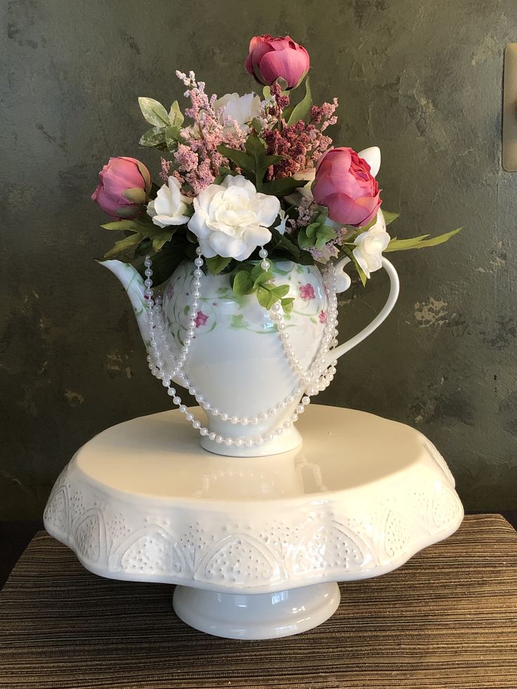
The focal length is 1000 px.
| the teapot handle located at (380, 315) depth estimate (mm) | 808 |
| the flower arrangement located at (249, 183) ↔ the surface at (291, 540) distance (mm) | 246 |
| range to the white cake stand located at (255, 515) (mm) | 673 |
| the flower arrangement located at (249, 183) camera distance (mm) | 699 |
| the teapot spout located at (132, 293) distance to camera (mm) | 773 |
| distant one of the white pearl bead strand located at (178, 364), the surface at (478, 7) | surface at (478, 7) |
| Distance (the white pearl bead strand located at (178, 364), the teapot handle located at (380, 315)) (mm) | 170 |
